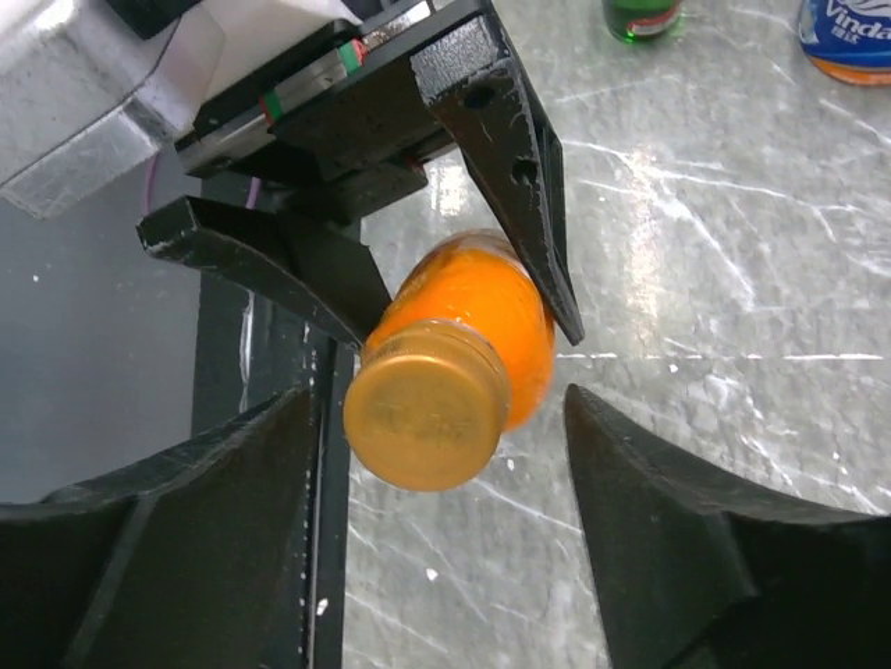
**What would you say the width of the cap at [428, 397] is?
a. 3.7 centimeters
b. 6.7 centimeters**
a

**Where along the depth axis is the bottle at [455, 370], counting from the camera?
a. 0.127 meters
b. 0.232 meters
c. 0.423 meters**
a

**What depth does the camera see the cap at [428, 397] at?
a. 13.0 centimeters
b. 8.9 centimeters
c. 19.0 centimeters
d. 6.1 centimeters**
a

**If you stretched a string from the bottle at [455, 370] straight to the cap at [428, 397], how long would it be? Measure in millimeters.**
10 millimeters

